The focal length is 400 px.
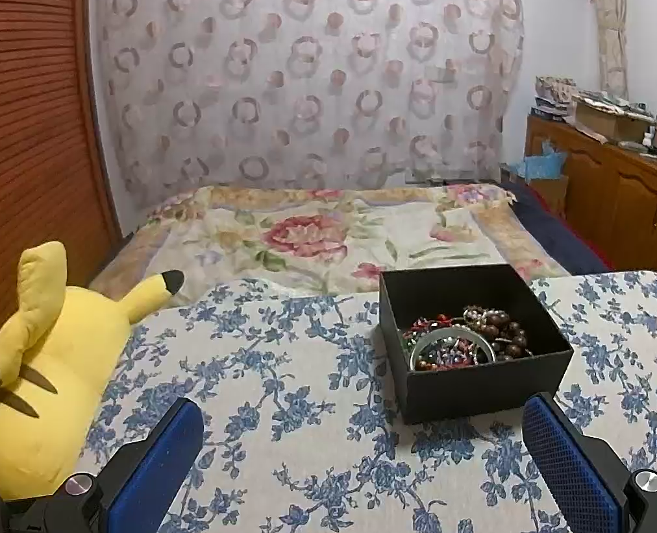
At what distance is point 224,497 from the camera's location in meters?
0.227

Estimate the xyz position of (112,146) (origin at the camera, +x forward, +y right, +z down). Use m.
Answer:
(1.963, -1.235, -0.689)

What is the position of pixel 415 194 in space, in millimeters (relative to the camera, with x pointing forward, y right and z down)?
(1449, 319, -272)

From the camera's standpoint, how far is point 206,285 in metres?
0.940

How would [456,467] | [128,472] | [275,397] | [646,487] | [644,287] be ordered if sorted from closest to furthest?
[646,487], [128,472], [456,467], [275,397], [644,287]

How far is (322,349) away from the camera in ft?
1.149

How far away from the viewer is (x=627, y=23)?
141.6 cm

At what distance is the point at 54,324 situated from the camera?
503 millimetres

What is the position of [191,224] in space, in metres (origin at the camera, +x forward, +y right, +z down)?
(1.232, -0.441, -0.139)

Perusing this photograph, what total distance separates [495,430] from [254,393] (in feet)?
0.627

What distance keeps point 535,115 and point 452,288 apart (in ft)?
7.153

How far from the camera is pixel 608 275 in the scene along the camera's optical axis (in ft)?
1.370

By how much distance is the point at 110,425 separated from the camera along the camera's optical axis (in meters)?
0.277

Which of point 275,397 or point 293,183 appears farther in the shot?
point 293,183

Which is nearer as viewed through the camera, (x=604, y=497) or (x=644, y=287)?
(x=604, y=497)

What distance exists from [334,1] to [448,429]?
2.078 metres

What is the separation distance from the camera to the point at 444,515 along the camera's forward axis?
205 mm

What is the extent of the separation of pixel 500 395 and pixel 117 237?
132.2 cm

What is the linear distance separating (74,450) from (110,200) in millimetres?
1005

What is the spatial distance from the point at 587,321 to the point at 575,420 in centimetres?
14.2

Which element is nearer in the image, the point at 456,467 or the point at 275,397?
the point at 456,467

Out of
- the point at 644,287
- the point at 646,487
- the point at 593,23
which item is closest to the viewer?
the point at 646,487

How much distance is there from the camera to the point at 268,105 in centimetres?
196.2
